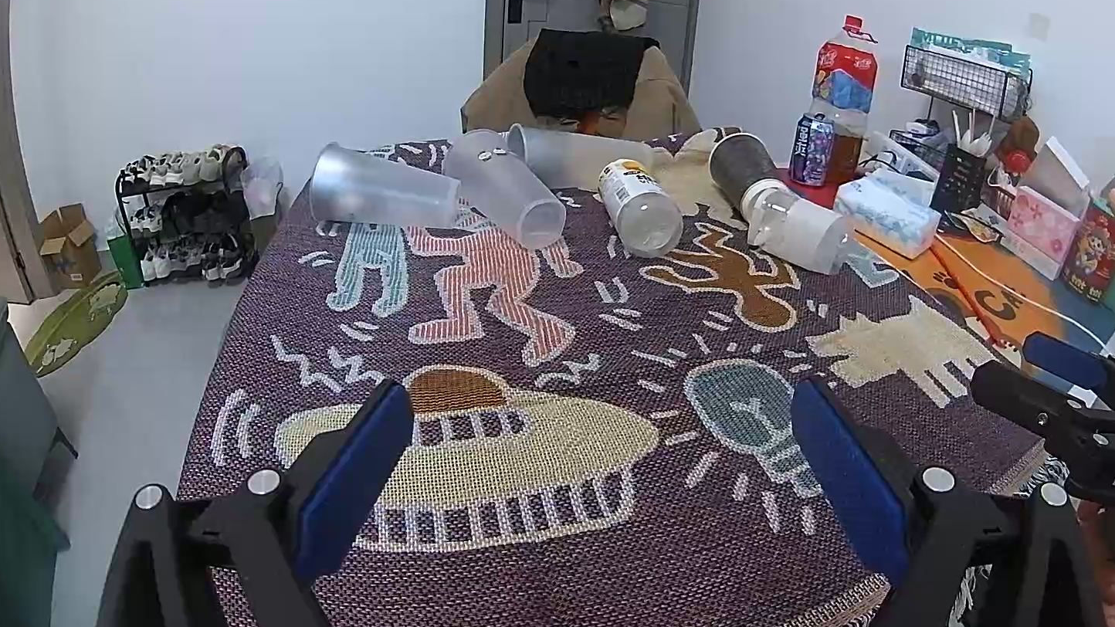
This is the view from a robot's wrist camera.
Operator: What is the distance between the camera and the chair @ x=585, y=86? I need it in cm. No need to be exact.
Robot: 111 cm.
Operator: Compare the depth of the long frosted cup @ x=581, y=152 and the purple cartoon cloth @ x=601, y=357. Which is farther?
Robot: The long frosted cup.
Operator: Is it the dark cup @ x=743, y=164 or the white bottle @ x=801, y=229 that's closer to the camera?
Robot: The white bottle.
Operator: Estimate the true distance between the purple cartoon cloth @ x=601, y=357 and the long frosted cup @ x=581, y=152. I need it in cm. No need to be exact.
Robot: 33 cm.
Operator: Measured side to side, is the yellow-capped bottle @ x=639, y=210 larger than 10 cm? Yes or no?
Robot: No.
